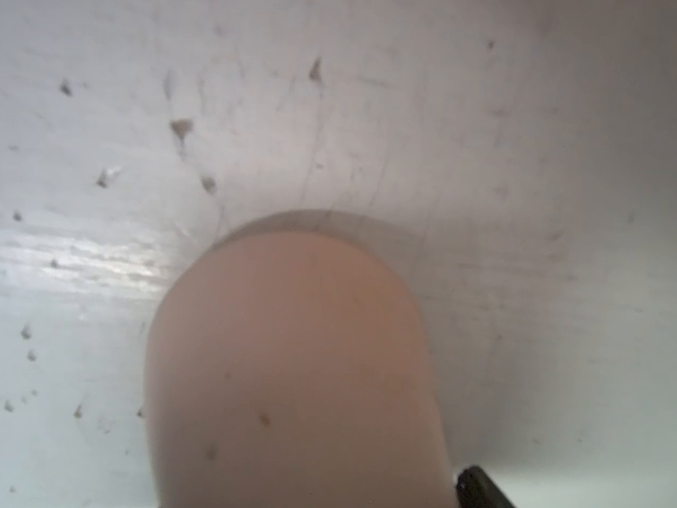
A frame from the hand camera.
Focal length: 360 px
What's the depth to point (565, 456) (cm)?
Approximately 10.5 cm
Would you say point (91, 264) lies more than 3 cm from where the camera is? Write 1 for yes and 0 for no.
1
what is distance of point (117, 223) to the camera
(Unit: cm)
Approximately 7.0 cm
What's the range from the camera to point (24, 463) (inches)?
Approximately 3.3 in
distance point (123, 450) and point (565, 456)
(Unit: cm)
Approximately 12.3 cm
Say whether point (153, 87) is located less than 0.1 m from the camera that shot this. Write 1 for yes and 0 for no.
1
